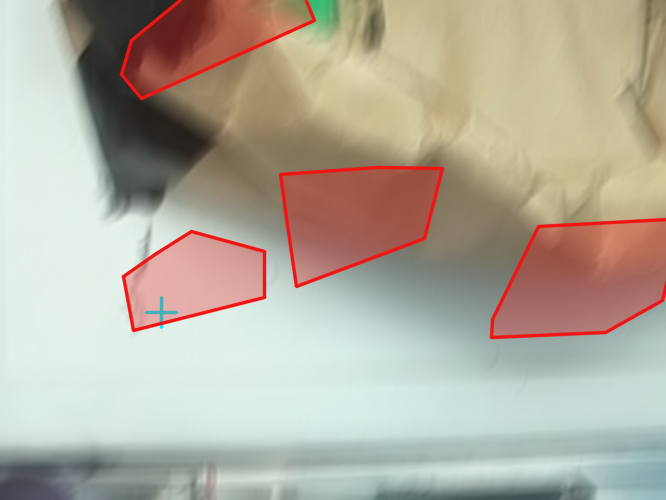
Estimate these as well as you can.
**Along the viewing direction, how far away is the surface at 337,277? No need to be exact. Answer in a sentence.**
The surface at 337,277 lies at roughly 12 inches from the camera.

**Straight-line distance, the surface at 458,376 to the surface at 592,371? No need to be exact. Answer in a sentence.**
The surface at 458,376 and the surface at 592,371 are 2 inches apart.

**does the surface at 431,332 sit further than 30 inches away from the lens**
no

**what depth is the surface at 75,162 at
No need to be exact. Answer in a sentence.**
Along the camera's viewing axis, the surface at 75,162 is 12 inches out.

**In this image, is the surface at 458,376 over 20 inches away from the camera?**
no

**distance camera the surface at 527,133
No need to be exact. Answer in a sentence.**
Relative to the camera, the surface at 527,133 sits at a depth of 11 inches.

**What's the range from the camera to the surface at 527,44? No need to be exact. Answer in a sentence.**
The surface at 527,44 sits 11 inches from the camera.

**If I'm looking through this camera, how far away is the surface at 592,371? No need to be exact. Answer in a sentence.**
The distance from the camera to the surface at 592,371 is 11 inches.

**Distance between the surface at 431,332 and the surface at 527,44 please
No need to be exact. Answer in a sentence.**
The Euclidean distance from the surface at 431,332 to the surface at 527,44 measures 4 inches.

